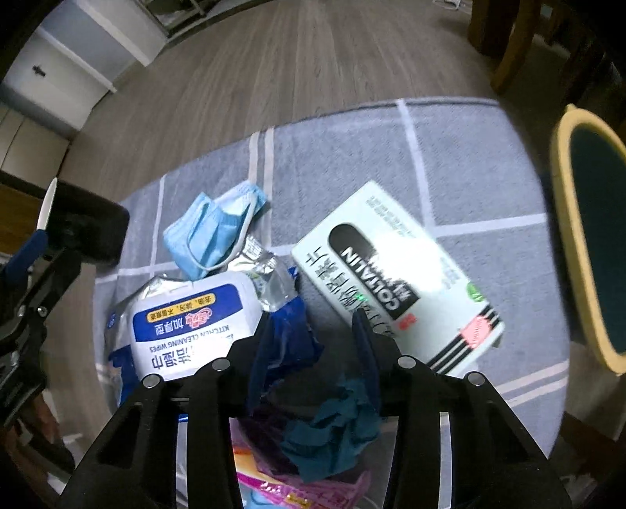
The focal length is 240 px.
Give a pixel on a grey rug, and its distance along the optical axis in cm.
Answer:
(337, 157), 17.0 cm

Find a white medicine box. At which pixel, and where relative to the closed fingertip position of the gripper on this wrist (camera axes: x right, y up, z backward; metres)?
[395, 282], offset (0.044, 0.023, 0.002)

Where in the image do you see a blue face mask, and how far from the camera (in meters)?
(215,229), 0.155 meters

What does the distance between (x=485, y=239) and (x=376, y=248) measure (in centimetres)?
8.1

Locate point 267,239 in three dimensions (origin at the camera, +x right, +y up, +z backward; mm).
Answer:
(-34, 14, -174)

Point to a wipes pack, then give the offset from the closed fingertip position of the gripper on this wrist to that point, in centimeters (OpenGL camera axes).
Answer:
[192,325], offset (-7.4, -0.4, 0.1)

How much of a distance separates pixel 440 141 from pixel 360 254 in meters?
0.114

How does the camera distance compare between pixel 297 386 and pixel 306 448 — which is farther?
pixel 297 386

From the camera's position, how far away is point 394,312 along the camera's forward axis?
126 millimetres

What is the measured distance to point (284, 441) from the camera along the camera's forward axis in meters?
0.108

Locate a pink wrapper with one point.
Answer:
[313, 491]

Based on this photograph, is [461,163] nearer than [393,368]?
No

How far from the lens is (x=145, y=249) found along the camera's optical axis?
0.680ft

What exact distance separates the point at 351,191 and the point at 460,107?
5.18 inches

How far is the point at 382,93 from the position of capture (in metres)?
0.430

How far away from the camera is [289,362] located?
11.4cm

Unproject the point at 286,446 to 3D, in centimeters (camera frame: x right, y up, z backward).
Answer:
(-1.5, -10.7, -10.6)

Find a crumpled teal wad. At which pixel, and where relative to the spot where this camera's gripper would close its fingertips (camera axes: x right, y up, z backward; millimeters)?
[333,427], offset (9, -52, 26)

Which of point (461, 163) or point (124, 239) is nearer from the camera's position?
point (461, 163)

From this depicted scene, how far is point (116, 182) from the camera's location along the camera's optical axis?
64.2 centimetres

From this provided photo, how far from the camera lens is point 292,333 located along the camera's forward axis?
0.401ft

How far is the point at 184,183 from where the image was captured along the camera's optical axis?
20.6 centimetres

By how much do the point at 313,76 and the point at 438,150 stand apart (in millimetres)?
518
